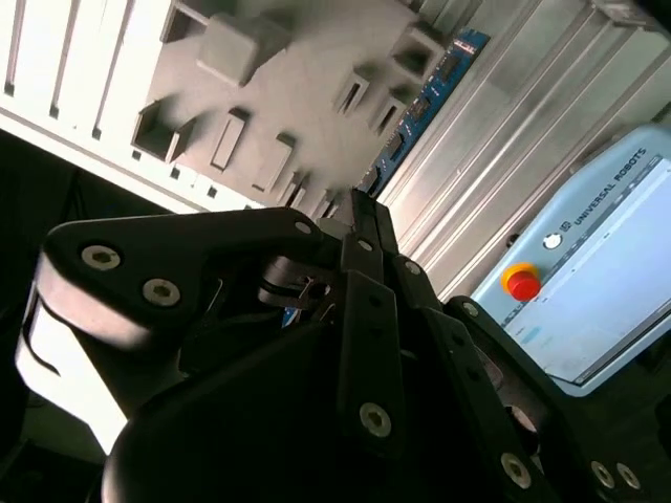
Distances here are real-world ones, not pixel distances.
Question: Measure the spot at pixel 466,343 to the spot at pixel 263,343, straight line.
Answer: Around 4.8 cm, point to point.

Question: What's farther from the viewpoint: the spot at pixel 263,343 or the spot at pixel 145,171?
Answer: Farther: the spot at pixel 145,171

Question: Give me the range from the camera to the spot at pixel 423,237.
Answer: 44.1 cm from the camera.

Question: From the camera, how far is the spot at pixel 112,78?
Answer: Roughly 36.6 cm from the viewpoint.

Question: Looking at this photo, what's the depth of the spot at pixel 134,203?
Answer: 129.4 cm or so.

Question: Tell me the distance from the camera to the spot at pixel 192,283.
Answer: 7.9 cm or so.

